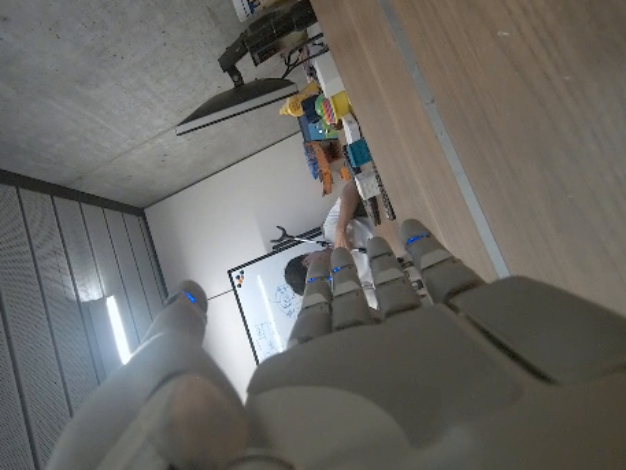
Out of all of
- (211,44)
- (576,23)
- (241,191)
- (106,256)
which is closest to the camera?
(576,23)

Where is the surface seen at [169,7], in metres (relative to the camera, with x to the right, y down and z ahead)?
(-0.519, -0.751, 1.058)

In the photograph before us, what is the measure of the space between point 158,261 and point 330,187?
1530 millimetres

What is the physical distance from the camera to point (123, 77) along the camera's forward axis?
1.22m

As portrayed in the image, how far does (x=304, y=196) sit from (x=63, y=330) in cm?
173.2

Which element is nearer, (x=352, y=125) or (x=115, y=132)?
(x=352, y=125)

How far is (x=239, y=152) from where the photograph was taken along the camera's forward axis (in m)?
2.33

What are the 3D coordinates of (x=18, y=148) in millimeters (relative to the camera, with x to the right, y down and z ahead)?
(-1410, -385, 1277)

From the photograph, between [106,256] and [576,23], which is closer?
[576,23]

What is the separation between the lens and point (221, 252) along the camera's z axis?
7.875 feet

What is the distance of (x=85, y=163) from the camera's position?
1.60 meters

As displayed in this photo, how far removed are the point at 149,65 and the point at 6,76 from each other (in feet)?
1.67

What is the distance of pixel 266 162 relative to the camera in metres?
2.44

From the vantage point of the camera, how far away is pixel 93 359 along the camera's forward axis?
1486 mm

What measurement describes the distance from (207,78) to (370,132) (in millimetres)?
1263

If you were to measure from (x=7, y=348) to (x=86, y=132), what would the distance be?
0.98 metres

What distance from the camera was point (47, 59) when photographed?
1.00 meters

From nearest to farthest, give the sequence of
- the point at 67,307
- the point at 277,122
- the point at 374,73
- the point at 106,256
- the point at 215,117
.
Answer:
the point at 374,73
the point at 215,117
the point at 67,307
the point at 106,256
the point at 277,122

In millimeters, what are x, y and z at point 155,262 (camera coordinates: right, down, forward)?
(-1317, 209, 2360)

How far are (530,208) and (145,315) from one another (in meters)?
2.33

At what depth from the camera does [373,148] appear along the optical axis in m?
0.52

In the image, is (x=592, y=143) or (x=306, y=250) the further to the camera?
(x=306, y=250)

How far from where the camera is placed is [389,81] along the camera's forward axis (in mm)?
355
